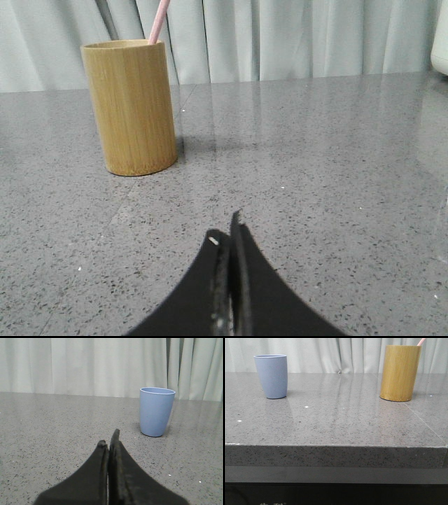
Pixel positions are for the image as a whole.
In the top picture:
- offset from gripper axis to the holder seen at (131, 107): 9.2 centimetres to the left / 0.1 centimetres up
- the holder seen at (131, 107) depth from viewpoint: 33.4 centimetres
